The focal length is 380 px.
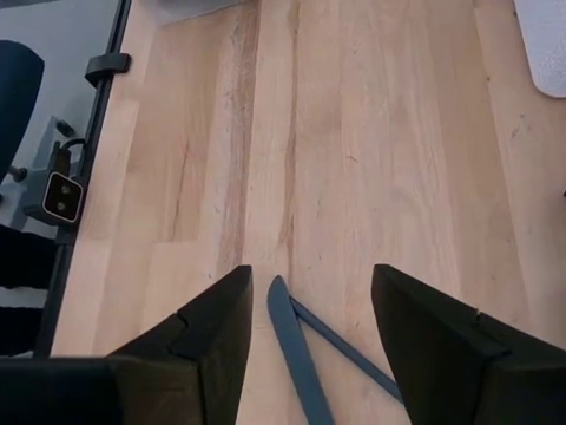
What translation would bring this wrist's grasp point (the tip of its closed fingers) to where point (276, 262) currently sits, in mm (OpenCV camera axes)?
(-14, 27, 237)

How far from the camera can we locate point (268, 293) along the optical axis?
332mm

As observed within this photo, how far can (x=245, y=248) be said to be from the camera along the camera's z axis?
35.6 centimetres

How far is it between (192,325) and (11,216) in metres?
1.54

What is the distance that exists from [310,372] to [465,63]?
32.9 cm

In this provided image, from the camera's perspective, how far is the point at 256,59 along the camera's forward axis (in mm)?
435

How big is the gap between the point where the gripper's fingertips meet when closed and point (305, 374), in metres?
0.22

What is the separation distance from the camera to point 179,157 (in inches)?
15.94

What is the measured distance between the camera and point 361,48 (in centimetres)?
41.2

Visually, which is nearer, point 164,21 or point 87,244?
point 87,244

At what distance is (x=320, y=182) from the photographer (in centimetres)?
36.6

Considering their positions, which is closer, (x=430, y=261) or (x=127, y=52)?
(x=430, y=261)

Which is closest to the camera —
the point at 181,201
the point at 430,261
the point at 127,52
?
the point at 430,261

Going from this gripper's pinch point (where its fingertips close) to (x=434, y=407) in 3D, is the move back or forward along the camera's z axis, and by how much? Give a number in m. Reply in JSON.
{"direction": "back", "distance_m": 0.036}

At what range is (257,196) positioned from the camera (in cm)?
37.3

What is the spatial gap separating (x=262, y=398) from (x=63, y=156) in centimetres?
32.4

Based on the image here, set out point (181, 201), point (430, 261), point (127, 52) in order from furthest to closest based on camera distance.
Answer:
1. point (127, 52)
2. point (181, 201)
3. point (430, 261)

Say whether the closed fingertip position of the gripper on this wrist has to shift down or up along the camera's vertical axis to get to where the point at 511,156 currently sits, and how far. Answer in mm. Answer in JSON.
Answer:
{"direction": "up", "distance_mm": 69}

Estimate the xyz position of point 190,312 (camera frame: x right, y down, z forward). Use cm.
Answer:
(-1.8, 1.9, 7.4)

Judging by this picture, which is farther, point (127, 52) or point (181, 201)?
point (127, 52)

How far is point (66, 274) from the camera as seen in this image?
0.38 m

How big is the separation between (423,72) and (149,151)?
301 mm

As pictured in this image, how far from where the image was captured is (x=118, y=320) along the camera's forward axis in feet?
1.16

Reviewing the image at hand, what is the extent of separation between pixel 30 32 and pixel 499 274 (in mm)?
2281

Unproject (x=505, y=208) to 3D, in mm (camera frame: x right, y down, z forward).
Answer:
(189, -4, 326)

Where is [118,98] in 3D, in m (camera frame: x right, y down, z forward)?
(-0.200, -0.138, 0.455)

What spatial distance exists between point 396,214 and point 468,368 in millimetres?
291
